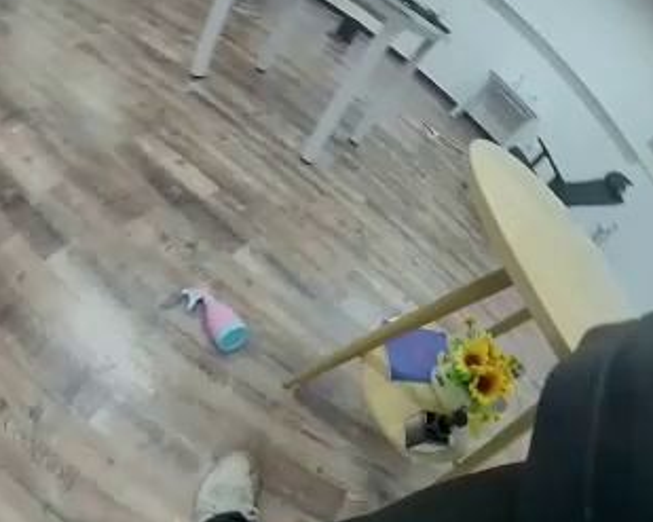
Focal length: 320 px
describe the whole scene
The camera is tilted, looking down at a wood-look floor where a pink spray bottle with a blue base lies on its side. On the right is a light wooden round table with sunflowers, a purple item and a dark object on its lower shelf, and someone's light shoe and dark clothing show at the bottom and right edges. White table legs, a white wall and some black furniture are in the background.
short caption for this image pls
Spray bottle on a wood-look floor
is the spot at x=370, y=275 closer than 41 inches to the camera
No
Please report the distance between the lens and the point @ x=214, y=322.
The point @ x=214, y=322 sits about 38.4 inches away.
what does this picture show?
A tilted view of a room with a pink and blue spray bottle lying on the wood-look floor next to a round two-tier wooden table.
